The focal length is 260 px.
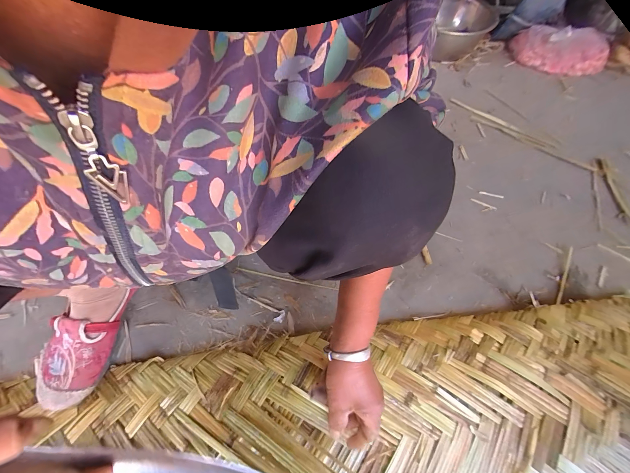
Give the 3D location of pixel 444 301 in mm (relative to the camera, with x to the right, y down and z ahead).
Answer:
(239, 120, 490)

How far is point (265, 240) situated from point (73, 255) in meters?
0.12

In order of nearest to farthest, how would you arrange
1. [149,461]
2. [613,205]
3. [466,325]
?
[149,461] → [466,325] → [613,205]

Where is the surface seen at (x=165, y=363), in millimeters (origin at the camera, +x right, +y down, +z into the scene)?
(-225, 191, 397)

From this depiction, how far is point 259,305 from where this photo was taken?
1.548 feet

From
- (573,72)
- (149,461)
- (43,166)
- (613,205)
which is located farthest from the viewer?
(573,72)

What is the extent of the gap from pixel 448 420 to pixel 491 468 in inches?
2.68

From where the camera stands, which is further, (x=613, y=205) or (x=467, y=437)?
(x=613, y=205)

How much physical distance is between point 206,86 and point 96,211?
0.09 meters

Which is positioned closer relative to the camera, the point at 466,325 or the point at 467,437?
the point at 467,437

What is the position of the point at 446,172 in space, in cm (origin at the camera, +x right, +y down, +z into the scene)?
(8.1, -3.9, 16.3)

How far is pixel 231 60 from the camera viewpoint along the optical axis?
0.423 feet

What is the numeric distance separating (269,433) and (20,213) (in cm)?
34.0

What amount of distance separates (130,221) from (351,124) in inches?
4.97

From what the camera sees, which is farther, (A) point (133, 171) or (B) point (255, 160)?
(B) point (255, 160)

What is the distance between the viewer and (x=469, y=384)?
38.7 cm

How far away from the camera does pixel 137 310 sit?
0.45m

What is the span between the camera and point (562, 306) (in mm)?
468

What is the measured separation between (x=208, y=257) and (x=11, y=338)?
0.48 metres

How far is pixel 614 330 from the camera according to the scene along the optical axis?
42.6 centimetres

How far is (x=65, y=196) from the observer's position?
126 mm

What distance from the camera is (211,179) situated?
0.16 metres

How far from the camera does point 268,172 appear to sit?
166mm
